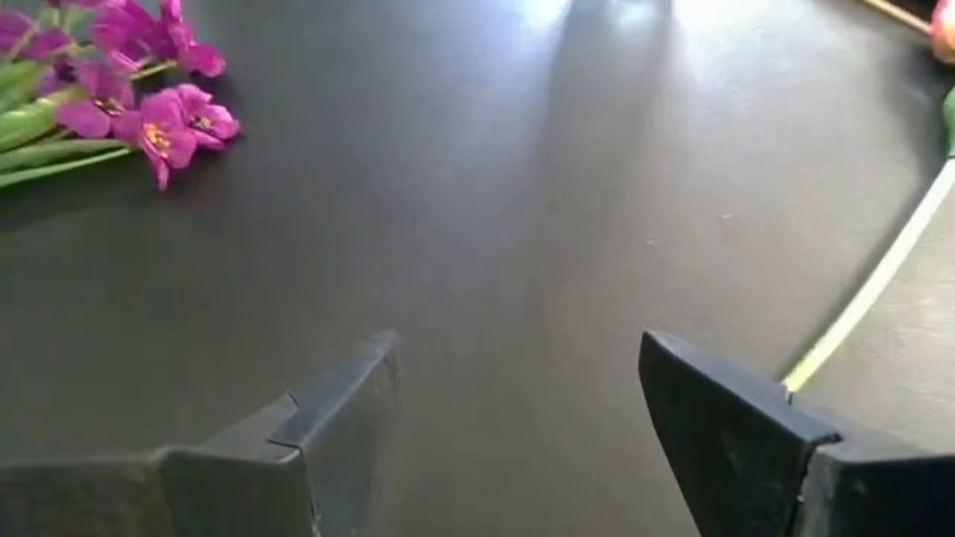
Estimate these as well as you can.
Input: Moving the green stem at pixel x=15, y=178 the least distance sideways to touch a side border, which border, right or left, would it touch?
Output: Left.
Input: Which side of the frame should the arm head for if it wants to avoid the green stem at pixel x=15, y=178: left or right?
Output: Right.
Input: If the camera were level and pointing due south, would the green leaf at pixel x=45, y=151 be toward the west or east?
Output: East.
